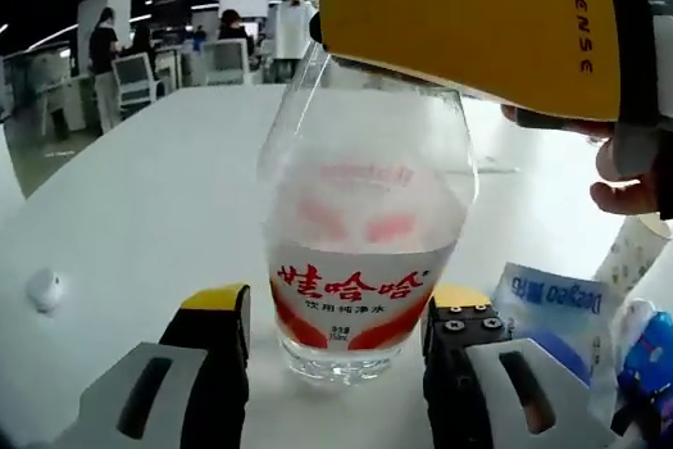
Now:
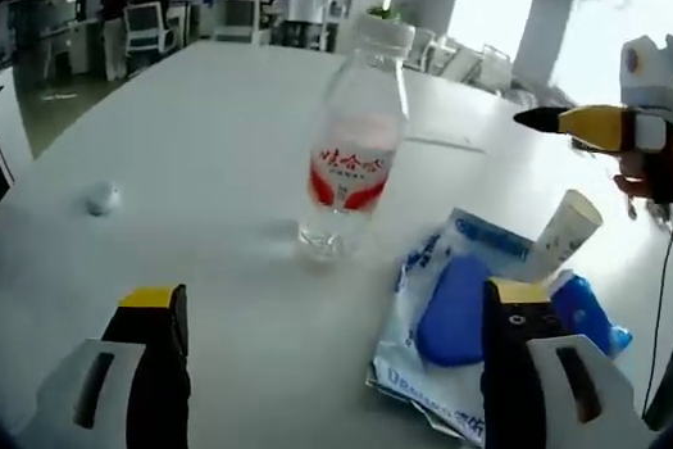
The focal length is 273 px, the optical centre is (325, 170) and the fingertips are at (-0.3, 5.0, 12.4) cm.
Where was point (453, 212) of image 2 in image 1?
[505, 269]
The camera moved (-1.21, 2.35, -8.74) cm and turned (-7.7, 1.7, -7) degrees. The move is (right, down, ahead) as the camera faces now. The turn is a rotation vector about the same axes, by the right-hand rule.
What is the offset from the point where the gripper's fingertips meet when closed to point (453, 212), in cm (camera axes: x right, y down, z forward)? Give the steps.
Match in image 1: (505, 269)
Lens distortion: too large to triangulate
Estimated depth ≈ 26.4 cm
Right of the camera ≈ 13.5 cm
Down from the camera ≈ 4.4 cm
Offset = (right, down, depth) − fingertips = (13.5, 4.4, 26.4) − (-0.3, 5.0, 12.4) = (13.8, -0.6, 14.0) cm
Between the fingers? no
